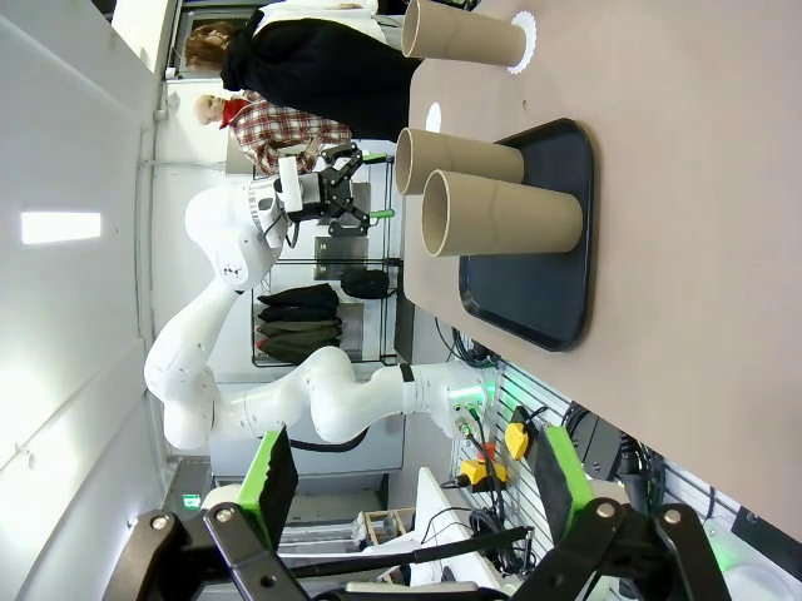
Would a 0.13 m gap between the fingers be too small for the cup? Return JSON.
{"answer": false}
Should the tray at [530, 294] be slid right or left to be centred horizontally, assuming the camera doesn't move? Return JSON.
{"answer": "left"}
